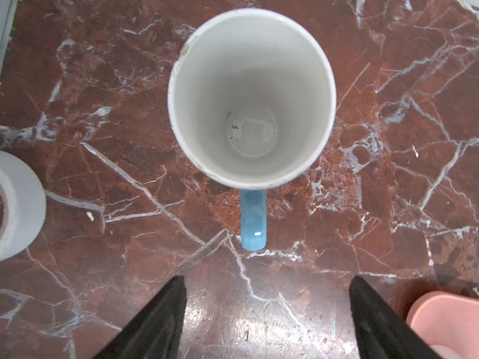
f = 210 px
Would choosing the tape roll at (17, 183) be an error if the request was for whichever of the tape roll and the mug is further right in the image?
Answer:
yes
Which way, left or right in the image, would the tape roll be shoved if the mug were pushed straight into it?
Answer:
left
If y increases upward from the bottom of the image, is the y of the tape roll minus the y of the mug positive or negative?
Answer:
negative
